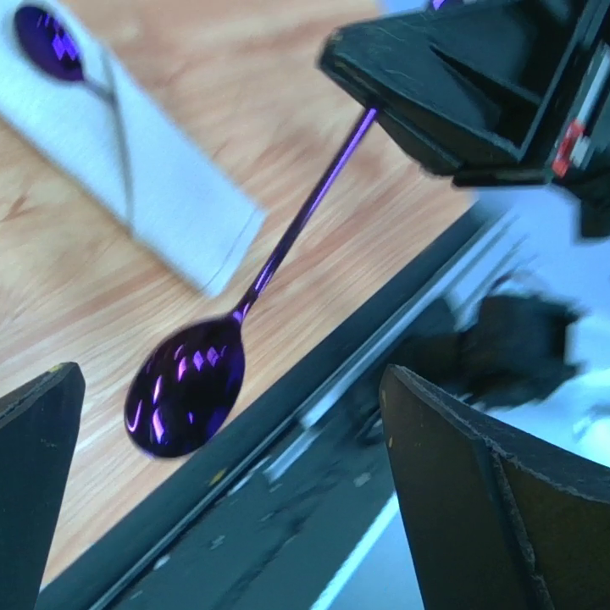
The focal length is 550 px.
Operator: Camera distance of the napkin near (108, 136)? Answer in a sentence.
Robot: That's 37.3 centimeters.
Operator: The napkin near (108, 136), left or right of the fingertips, and how much? Tell me briefly.
Robot: Close to 8.7 centimeters to the left.
